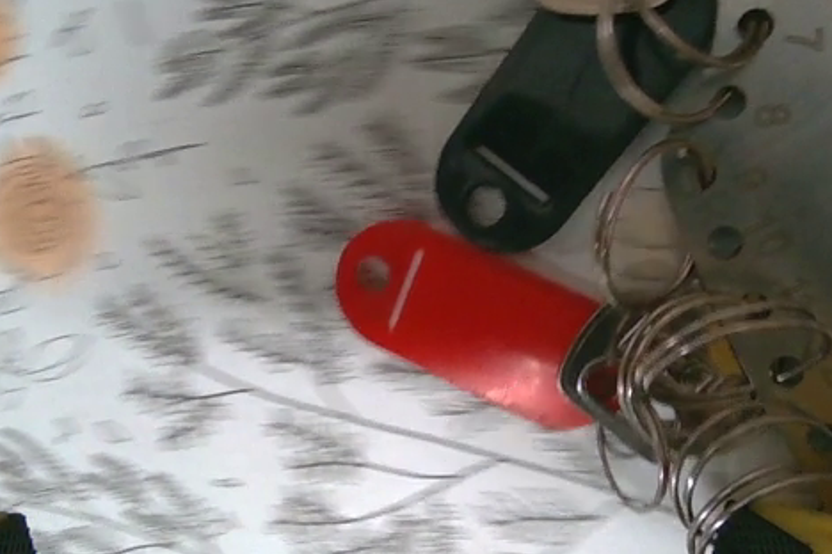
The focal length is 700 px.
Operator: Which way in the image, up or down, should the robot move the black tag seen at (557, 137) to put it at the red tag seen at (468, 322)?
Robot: down
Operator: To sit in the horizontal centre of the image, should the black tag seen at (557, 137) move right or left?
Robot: left
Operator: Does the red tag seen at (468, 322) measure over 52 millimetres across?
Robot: No
